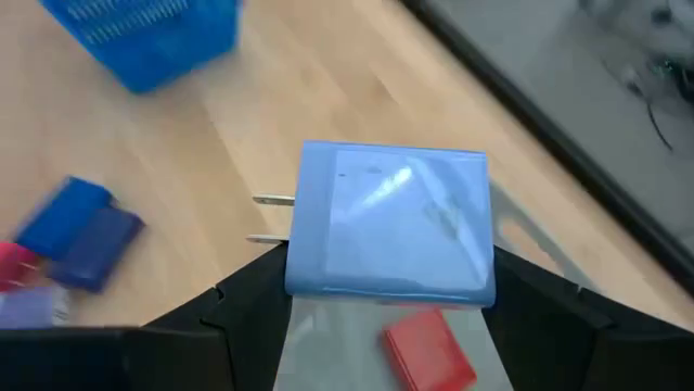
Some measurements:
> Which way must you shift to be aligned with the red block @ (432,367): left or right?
From what I can see, right.
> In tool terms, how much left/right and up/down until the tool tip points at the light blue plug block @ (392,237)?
Shift it 1 millimeter to the right and 12 millimeters up.
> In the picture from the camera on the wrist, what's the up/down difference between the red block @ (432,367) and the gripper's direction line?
It's 129 millimeters down.
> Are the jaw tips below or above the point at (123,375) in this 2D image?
The jaw tips appear above the point at (123,375) in the 2D image.
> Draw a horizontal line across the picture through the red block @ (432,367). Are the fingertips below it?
No.
